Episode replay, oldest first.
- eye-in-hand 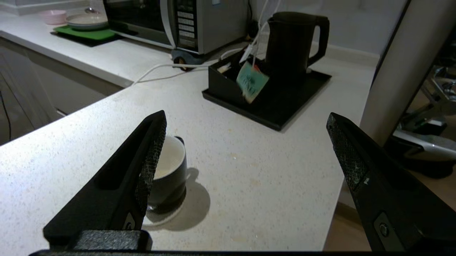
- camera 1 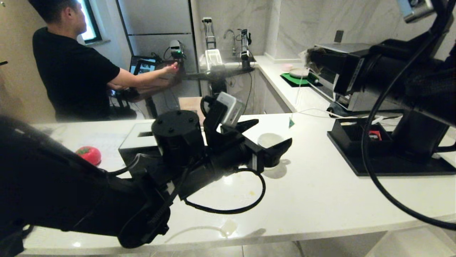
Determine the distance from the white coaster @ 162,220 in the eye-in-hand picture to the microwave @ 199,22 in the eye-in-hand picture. ~58.4 centimetres.
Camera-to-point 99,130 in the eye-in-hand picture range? ~48.4 centimetres.
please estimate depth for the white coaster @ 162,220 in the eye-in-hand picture ~33.4 centimetres.
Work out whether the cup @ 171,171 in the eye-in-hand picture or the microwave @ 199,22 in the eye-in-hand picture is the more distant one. The microwave.
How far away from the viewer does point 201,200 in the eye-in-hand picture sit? ~36.7 centimetres.
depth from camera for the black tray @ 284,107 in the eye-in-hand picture ~57.6 centimetres.
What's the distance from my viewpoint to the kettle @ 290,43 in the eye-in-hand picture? ~61.1 centimetres.
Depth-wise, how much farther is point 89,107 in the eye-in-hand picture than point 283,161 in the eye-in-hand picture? ~10.3 centimetres.
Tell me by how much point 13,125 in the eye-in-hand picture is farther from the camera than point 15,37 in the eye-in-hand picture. ~42.1 centimetres.
